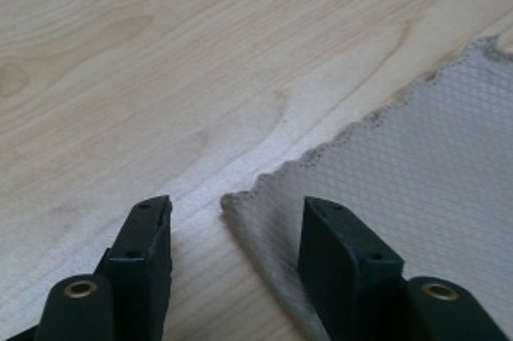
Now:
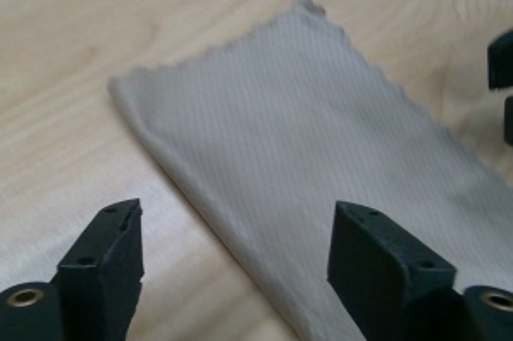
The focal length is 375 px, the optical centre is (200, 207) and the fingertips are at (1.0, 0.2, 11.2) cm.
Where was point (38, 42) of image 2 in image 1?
[136, 127]
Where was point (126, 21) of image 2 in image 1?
[244, 89]
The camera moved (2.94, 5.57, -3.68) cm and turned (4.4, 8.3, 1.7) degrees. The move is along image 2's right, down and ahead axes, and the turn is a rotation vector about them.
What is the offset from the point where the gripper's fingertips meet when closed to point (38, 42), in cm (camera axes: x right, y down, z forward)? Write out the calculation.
Same point in image 1: (136, 127)
Lens distortion: small
Without the rotation = (136, 127) rotated by (-4.4, -8.3, -1.7) degrees = (78, 157)
Shift in y = 157 − 42 = 115 px
Pixels from centre = 157 − 207 = -50 px
Depth = (focal length × move down − pixels from centre × move ahead) ÷ shift = (375 × 5.57 − (-50) × (-3.68)) ÷ 115 = (2088.75 − 184) ÷ 115 = 1904.75 ÷ 115 = 16.6 cm
Right of the camera = (x − centre x) × depth ÷ focal length = (38 − 200) × 16.6 ÷ 375 = -7.2 cm
Down from the camera = (y − centre y) × depth ÷ focal length = (42 − 207) × 16.6 ÷ 375 = -7.3 cm
Offset = (right, down, depth) − fingertips = (-7.2, -7.3, 16.6) − (1.0, 0.2, 11.2) = (-8.2, -7.5, 5.4) cm
Is that point where the fingertips would close? no
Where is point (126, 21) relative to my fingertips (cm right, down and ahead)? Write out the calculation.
Same point in image 1: (244, 89)
Lens distortion: small
Without the rotation = (244, 89) rotated by (-4.4, -8.3, -1.7) degrees = (186, 120)
Shift in y = 120 − 21 = 99 px
Pixels from centre = 120 − 207 = -87 px
Depth = (focal length × move down − pixels from centre × move ahead) ÷ shift = (375 × 5.57 − (-87) × (-3.68)) ÷ 99 = (2088.75 − 320.16) ÷ 99 = 1768.59 ÷ 99 = 17.9 cm
Right of the camera = (x − centre x) × depth ÷ focal length = (126 − 200) × 17.9 ÷ 375 = -3.5 cm
Down from the camera = (y − centre y) × depth ÷ focal length = (21 − 207) × 17.9 ÷ 375 = -8.9 cm
Offset = (right, down, depth) − fingertips = (-3.5, -8.9, 17.9) − (1.0, 0.2, 11.2) = (-4.5, -9.1, 6.7) cm
Is that point where the fingertips would close? no
